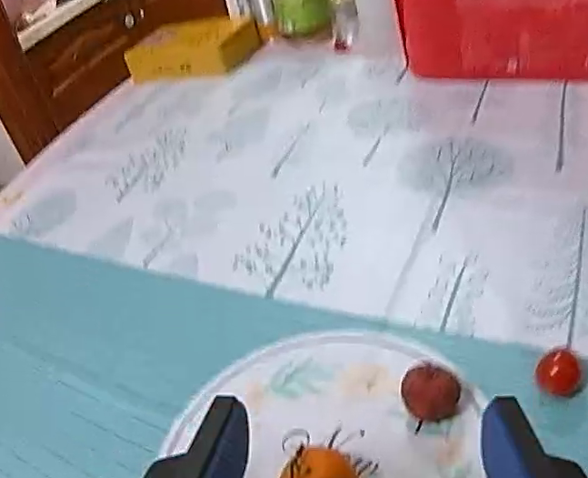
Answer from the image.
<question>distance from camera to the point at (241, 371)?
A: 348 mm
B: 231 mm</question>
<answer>A</answer>
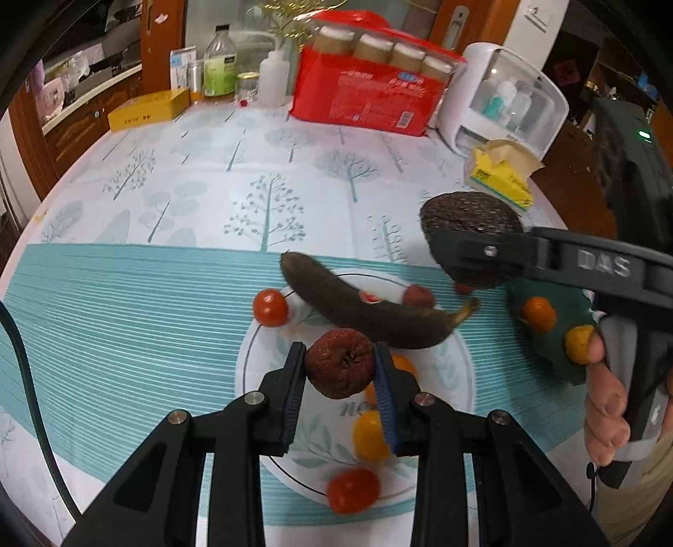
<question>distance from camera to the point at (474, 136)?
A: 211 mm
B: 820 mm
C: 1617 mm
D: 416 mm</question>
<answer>D</answer>
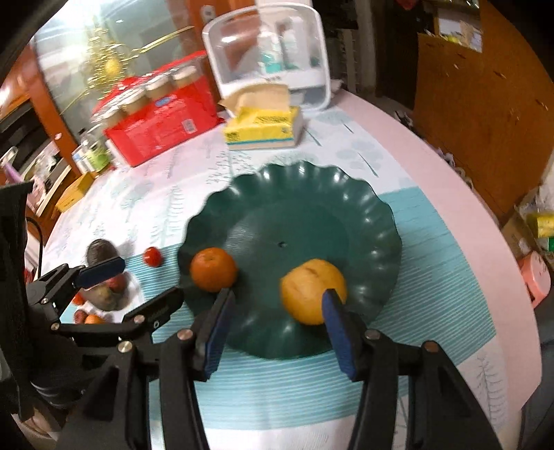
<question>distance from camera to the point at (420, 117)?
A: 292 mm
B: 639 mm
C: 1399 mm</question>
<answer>C</answer>
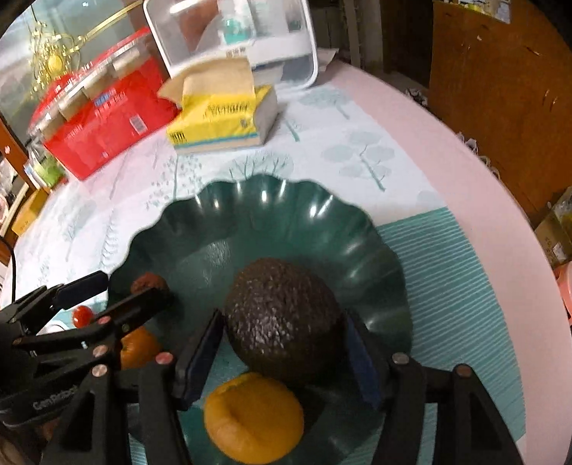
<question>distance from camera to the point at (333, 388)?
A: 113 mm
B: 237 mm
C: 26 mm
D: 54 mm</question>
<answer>A</answer>
